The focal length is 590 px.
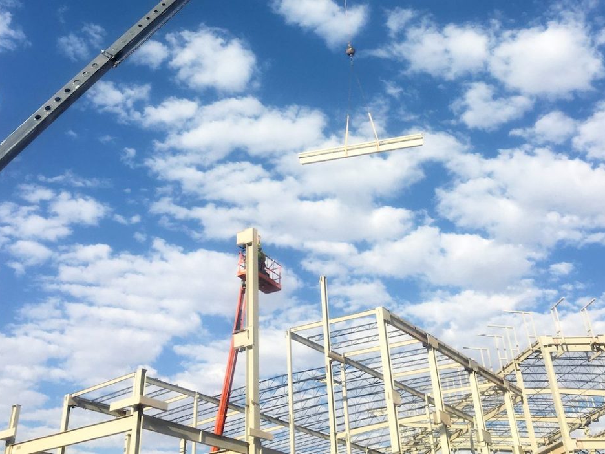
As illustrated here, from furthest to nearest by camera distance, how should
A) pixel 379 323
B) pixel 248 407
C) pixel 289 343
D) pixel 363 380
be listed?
1. pixel 363 380
2. pixel 289 343
3. pixel 379 323
4. pixel 248 407

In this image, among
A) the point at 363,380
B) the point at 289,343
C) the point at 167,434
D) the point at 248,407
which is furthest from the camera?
the point at 363,380

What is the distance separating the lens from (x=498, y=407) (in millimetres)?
46714

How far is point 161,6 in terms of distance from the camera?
82.0 feet

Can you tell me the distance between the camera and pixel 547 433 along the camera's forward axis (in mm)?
56666

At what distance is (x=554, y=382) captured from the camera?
37060 mm

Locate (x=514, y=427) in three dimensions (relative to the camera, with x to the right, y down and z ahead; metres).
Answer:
(13.12, 12.36, 36.85)

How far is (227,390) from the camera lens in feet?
105

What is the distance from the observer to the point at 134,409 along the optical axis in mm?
18449

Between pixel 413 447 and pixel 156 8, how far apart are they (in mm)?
40931

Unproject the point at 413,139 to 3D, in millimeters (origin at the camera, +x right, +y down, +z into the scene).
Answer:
(6073, -4768, 32437)

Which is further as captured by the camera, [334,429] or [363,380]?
[363,380]

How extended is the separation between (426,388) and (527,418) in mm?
7448

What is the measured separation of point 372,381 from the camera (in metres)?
39.3

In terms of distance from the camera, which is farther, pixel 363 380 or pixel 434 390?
pixel 363 380

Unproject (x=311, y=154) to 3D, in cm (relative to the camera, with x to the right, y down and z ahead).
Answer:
(56, -431, 3526)

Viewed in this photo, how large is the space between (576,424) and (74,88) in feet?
159

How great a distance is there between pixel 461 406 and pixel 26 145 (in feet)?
125

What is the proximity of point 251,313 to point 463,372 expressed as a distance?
2579 centimetres

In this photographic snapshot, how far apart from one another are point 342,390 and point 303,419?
15515mm

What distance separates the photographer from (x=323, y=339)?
3229 cm

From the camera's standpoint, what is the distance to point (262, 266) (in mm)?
32574

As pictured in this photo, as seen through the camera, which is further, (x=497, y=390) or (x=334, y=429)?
(x=497, y=390)
